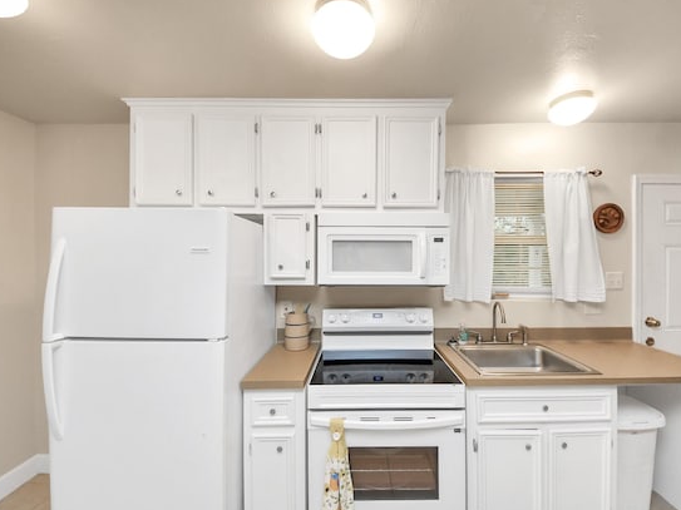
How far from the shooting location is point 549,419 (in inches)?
63.3

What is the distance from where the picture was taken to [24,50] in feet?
5.64

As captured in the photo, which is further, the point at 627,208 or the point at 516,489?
the point at 627,208

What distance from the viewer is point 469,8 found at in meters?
1.31

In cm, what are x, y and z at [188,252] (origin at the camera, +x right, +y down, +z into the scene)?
(-65, -1, 153)

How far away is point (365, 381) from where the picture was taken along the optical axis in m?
1.78

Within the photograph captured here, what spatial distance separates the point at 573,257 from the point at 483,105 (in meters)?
1.20

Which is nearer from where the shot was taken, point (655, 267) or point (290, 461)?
point (290, 461)

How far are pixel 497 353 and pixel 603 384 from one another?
0.70m

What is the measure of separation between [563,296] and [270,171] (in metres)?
2.15

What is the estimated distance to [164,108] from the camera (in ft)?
7.02

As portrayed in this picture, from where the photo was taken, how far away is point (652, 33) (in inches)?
55.4

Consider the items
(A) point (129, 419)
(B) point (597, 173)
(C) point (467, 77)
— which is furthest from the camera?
(B) point (597, 173)

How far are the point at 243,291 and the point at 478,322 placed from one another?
5.32 ft

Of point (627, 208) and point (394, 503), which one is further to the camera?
point (627, 208)

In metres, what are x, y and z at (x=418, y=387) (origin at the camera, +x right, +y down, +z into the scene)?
(0.39, 0.66, 1.66)

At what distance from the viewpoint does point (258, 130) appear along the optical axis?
211cm

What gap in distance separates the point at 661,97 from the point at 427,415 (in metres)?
2.34

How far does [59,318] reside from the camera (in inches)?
61.0

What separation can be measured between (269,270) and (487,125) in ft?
5.99

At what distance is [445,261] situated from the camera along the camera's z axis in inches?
76.5

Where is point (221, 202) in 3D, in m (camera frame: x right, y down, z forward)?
(-0.70, -0.31, 2.11)

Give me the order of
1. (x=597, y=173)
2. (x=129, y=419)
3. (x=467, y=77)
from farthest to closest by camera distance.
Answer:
(x=597, y=173)
(x=467, y=77)
(x=129, y=419)
